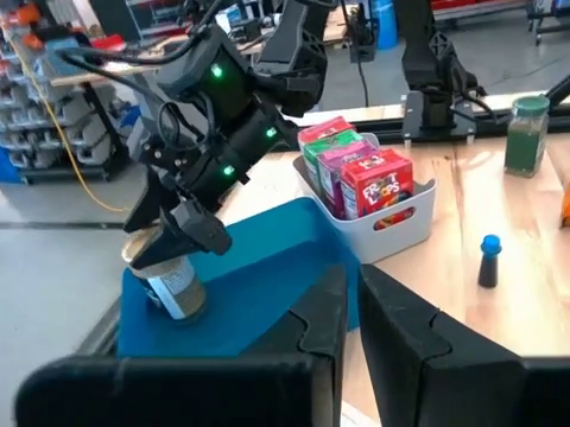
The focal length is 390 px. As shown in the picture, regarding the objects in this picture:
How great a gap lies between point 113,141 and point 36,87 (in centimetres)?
63.0

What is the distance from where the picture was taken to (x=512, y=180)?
53.8 cm

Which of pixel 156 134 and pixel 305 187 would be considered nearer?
pixel 156 134

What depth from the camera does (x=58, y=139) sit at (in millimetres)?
2894

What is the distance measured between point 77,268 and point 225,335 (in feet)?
6.632

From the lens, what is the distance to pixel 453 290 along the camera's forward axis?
41.5cm

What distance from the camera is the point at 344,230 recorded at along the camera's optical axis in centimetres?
44.1

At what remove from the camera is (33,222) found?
107.82 inches

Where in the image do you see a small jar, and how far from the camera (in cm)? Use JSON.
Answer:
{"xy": [166, 275], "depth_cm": 42.9}

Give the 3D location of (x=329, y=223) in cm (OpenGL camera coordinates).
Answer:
(5.4, -1.2, -45.9)

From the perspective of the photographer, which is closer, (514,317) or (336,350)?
(336,350)

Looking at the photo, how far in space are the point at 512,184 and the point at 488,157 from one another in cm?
8.5

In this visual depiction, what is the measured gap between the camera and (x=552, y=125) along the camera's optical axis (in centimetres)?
60.7

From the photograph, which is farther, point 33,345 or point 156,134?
point 33,345

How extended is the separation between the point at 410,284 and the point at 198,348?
253mm

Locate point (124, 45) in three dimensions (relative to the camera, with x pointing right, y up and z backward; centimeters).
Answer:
(-103.0, 108.3, -256.8)

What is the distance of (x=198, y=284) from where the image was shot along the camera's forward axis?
0.478m

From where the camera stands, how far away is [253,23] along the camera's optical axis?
2.115m
